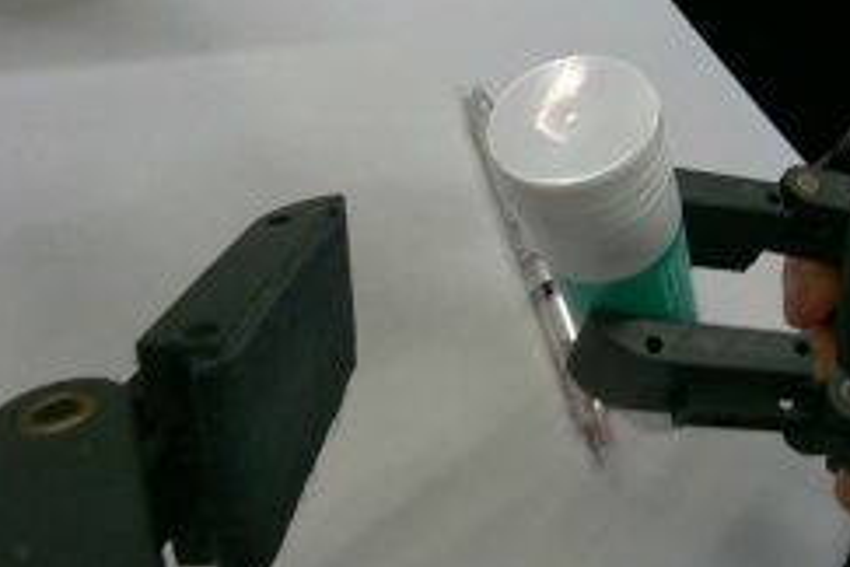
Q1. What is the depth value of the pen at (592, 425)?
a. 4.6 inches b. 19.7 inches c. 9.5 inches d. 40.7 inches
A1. c

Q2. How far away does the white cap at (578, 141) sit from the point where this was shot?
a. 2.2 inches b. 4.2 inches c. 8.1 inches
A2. b

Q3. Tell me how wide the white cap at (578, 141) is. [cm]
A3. 2.3 centimeters

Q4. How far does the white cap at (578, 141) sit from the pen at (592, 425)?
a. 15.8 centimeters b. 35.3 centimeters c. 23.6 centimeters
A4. a

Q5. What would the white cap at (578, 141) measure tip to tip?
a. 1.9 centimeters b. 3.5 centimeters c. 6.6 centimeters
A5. b

